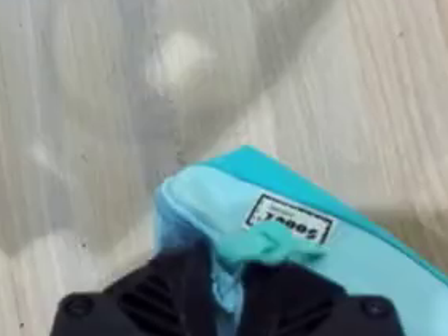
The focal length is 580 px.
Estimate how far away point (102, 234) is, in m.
0.297
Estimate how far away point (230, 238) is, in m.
0.189
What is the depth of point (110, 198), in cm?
29.6
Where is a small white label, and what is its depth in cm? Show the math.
Position in the image: (273, 209)
Opposite edges: (251, 208), (328, 230)
Span in pixels = sqrt((328 - 251)^2 + (230 - 208)^2) = 80 px
Physical span: about 2.9 cm
Distance from the camera = focal length * physical span / span in pixels = 580 * 2.9 / 80 = 21.0 cm
